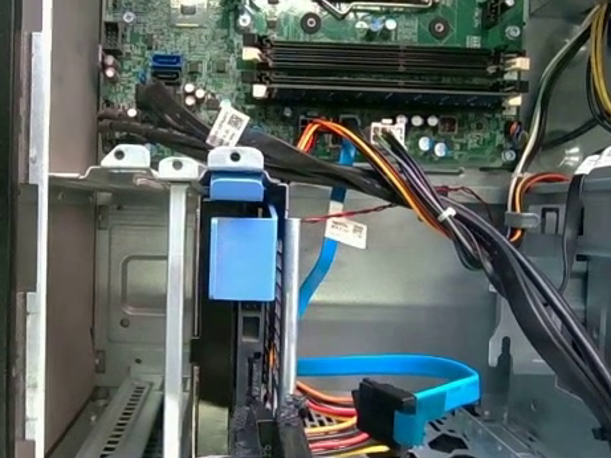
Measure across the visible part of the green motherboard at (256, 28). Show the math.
True size ≈ 23.9 cm
Edges: (105, 24), (521, 36)
Size in pixels = √((521 − 105)² + (36 − 24)²) = 416 px
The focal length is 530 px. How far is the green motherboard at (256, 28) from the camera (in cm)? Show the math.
Distance = focal length × true size / size in pixels = 530 × 23.9 / 416 = 30.4 cm
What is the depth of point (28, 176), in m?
0.15
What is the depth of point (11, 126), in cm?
14.6
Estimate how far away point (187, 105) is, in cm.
29.4
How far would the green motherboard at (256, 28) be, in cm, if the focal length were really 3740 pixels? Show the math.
Distance = focal length × true size / size in pixels = 3740 × 23.9 / 416 = 214.9 cm
